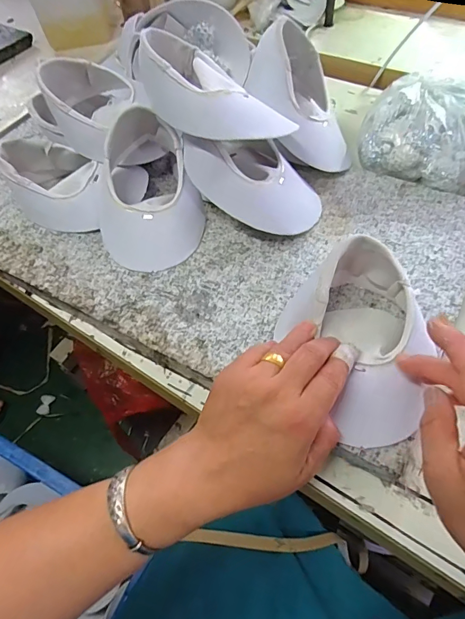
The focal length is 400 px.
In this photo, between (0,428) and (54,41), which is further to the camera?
(0,428)

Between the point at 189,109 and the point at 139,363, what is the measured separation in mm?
228

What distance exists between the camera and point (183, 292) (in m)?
0.378

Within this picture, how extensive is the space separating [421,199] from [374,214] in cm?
5.4

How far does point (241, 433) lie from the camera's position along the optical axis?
10.59 inches

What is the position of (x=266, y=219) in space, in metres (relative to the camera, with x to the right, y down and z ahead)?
(0.032, -0.086, 0.387)

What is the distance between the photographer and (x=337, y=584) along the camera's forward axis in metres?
0.452

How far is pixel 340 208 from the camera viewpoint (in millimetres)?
422

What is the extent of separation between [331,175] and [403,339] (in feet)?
0.741

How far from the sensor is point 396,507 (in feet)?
0.942

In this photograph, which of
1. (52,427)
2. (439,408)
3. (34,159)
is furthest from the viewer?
(52,427)

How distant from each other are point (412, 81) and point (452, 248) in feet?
0.725

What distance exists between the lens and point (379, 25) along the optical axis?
66.2 centimetres

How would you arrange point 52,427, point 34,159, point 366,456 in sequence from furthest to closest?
point 52,427
point 34,159
point 366,456

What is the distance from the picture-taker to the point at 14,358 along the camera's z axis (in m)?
1.323

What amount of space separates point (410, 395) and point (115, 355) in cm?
25.4

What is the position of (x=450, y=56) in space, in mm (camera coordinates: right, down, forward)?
(318, -370, 591)

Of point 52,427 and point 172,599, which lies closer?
point 172,599

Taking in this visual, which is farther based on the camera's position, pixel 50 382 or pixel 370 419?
pixel 50 382

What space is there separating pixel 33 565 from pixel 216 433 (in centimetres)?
13.7

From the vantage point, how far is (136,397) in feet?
2.944

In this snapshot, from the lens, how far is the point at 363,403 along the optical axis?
300 millimetres

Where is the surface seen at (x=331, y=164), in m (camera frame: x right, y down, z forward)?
(0.107, -0.158, 0.438)
